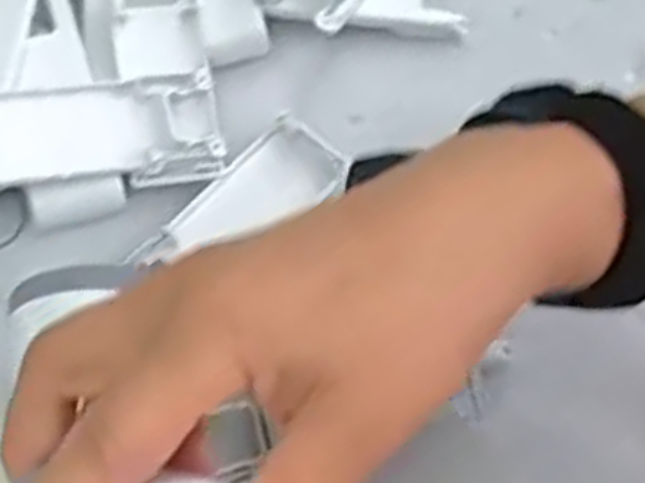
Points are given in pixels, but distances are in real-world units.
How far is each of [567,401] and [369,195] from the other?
0.18 metres

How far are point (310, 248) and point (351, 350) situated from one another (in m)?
0.03

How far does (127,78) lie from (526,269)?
23.7 centimetres

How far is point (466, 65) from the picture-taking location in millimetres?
484

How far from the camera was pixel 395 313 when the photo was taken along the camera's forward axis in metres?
0.25

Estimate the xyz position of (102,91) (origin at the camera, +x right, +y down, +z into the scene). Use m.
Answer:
(-0.091, -0.062, 0.439)

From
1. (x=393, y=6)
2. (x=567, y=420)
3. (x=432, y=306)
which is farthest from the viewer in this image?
(x=393, y=6)

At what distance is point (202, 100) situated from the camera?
45.1cm

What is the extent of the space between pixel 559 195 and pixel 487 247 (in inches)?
0.92

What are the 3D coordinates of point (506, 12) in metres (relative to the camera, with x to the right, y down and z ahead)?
(0.082, -0.103, 0.498)

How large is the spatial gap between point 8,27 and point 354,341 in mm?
269

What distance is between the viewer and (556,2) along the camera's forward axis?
503mm

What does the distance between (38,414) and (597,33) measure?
330 millimetres

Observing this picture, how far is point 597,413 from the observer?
1.375 ft

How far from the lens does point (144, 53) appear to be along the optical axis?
45.0 cm

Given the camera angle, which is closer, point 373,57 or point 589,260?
point 589,260

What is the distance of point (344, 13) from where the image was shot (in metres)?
0.47

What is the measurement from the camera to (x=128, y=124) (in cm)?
43.9

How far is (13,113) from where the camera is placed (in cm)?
42.4

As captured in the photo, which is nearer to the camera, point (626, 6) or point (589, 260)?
point (589, 260)

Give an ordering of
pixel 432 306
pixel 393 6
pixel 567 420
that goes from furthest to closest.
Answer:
pixel 393 6 > pixel 567 420 > pixel 432 306

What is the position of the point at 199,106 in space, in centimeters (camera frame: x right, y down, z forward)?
(-5.2, -5.7, 45.1)

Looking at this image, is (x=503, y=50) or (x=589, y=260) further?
(x=503, y=50)
